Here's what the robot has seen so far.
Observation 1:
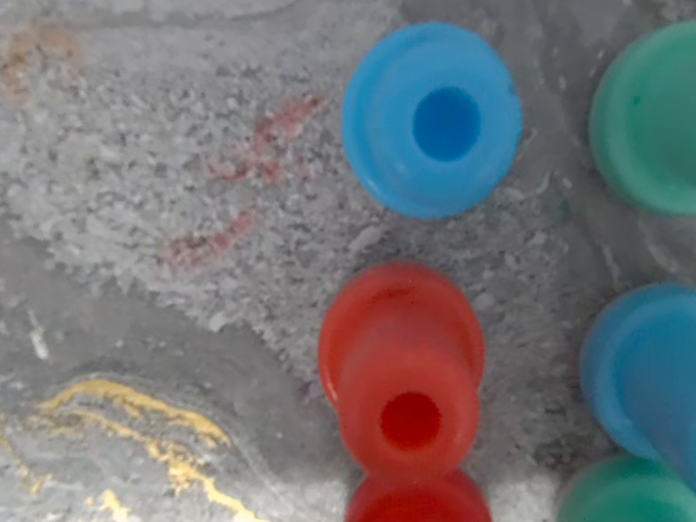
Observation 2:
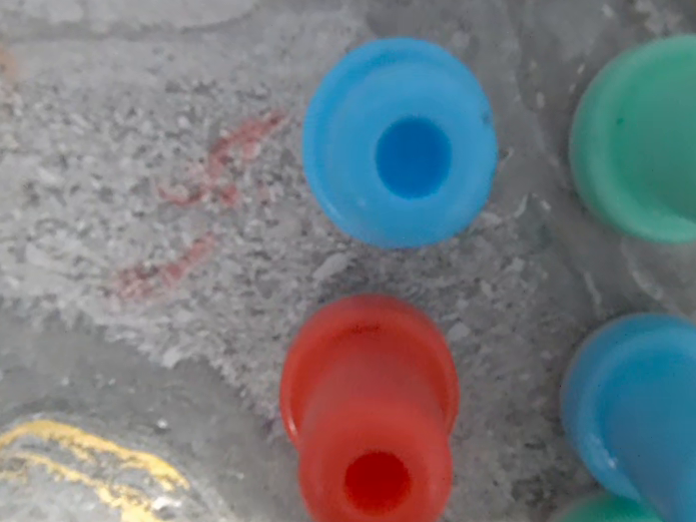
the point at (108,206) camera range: 10 cm
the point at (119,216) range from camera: 11 cm
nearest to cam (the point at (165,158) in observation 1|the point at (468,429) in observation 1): The point at (468,429) in observation 1
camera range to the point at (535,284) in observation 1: 11 cm
